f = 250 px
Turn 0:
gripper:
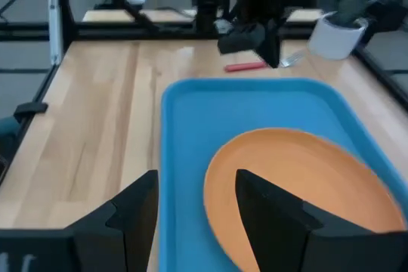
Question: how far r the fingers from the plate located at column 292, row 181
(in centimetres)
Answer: 30.3

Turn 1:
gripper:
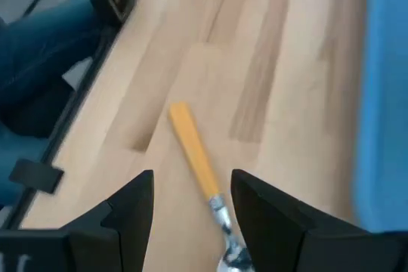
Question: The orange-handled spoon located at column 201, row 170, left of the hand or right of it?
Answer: right

